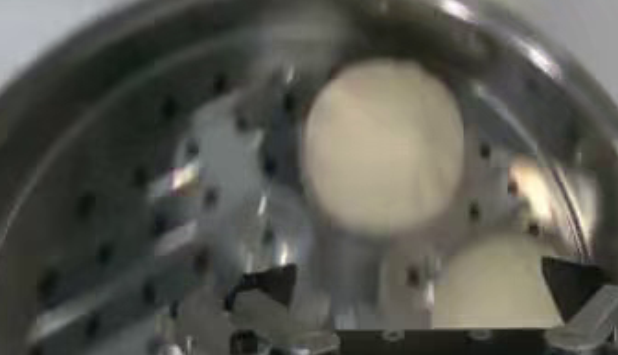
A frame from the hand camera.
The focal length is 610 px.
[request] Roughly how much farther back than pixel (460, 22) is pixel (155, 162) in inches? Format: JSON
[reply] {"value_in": 2.0}
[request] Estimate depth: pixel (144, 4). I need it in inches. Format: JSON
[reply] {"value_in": 8.5}
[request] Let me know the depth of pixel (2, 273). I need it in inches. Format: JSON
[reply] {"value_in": 10.6}
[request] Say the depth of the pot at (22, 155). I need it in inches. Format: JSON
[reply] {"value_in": 9.6}
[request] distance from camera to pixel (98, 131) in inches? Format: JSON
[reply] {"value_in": 11.0}
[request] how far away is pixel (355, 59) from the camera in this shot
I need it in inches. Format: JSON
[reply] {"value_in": 11.4}
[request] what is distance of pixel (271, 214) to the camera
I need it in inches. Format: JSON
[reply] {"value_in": 11.4}
